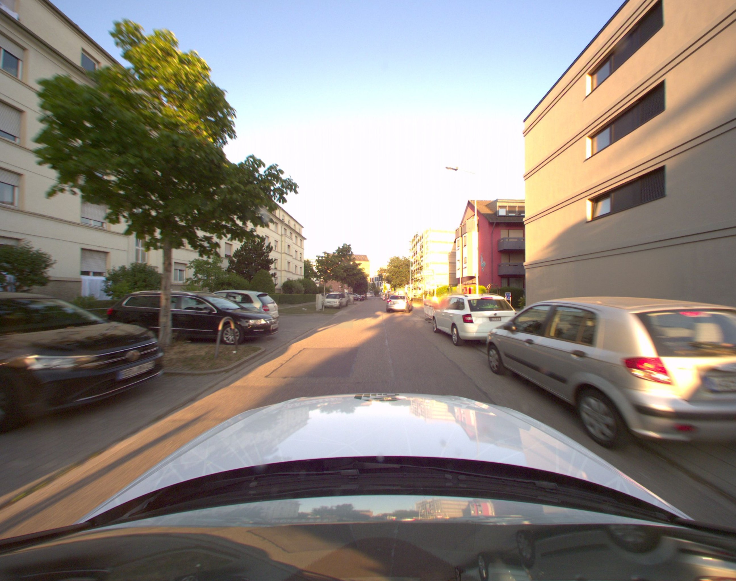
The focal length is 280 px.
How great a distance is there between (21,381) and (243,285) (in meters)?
22.9

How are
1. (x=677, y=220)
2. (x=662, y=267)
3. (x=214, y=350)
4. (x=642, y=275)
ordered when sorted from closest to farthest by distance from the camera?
1. (x=214, y=350)
2. (x=677, y=220)
3. (x=662, y=267)
4. (x=642, y=275)

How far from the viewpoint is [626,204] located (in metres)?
10.9

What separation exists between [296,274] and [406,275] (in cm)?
2479

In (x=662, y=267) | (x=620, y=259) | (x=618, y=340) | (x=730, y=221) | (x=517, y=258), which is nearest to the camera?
(x=618, y=340)

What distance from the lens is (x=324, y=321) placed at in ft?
47.2

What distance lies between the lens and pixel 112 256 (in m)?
17.4

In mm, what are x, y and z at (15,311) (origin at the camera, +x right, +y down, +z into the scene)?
(-5535, 346, 4261)

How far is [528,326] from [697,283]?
334 inches

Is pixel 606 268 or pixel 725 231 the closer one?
pixel 725 231

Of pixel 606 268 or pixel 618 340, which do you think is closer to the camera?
pixel 618 340

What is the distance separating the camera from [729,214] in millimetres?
7617

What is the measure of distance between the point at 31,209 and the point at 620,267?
1061 inches

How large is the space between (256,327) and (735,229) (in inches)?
529

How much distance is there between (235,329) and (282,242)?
4294 cm

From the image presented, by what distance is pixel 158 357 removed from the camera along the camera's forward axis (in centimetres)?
409

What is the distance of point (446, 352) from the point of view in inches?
278

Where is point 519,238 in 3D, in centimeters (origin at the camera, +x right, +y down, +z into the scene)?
(1600, -543, 3016)

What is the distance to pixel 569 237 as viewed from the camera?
14.0m

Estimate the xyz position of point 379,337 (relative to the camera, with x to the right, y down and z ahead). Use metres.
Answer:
(0.21, 1.56, 8.94)

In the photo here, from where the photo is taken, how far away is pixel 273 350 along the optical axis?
7.22m

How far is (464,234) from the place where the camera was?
1418 inches

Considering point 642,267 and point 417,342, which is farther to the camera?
point 642,267
